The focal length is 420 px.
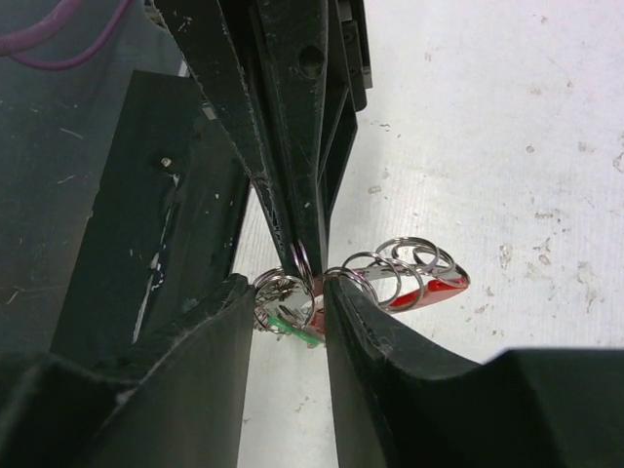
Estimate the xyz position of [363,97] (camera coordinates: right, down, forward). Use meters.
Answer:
(0.023, -0.061, 0.190)

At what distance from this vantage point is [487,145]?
38.5 centimetres

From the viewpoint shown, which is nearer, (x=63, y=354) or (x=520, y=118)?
(x=63, y=354)

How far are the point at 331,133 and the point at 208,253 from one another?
228 mm

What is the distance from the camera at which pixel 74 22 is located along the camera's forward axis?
1.369 ft

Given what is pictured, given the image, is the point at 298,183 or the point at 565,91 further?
the point at 565,91

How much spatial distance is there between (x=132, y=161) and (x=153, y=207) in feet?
0.164

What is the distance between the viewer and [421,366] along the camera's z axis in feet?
0.234

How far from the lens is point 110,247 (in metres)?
0.367

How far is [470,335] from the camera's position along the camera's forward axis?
0.349 m

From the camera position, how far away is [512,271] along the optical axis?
14.18 inches

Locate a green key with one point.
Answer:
(284, 326)

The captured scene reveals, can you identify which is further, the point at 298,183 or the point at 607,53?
the point at 607,53

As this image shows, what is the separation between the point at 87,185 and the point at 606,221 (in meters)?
0.460

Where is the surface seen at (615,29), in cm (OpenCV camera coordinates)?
(28.9, -19.5, 40.9)

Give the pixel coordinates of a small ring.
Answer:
[275, 279]

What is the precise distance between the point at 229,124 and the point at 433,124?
289mm

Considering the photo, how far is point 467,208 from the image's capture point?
37.2cm

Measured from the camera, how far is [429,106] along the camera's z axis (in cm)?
39.4
